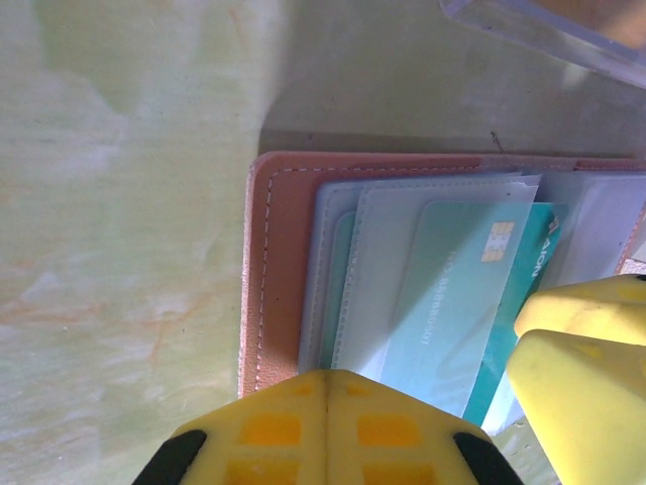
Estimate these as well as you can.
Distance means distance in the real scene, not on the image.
the point at (483, 120) ↔ the point at (371, 166) distance: 38 millimetres
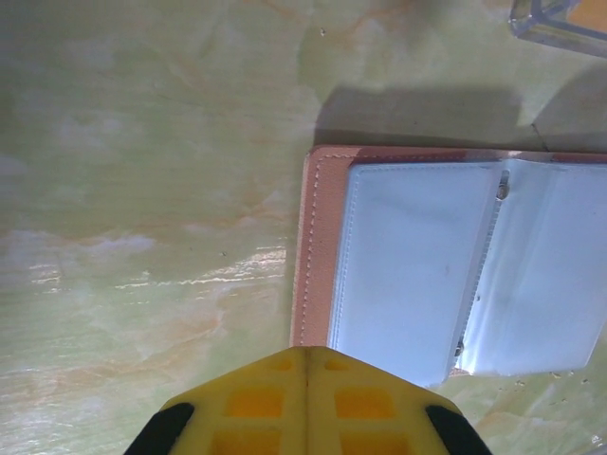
the point at (521, 213) ↔ the point at (84, 120) distance: 141 millimetres
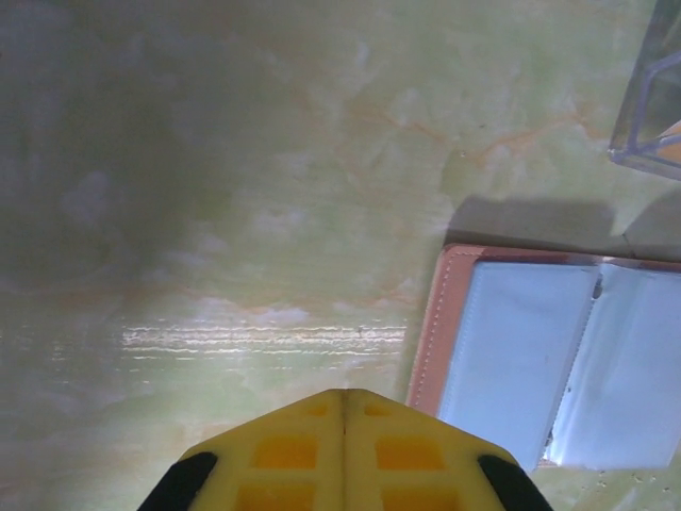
the point at (654, 220) ↔ the point at (264, 141) distance: 170 millimetres
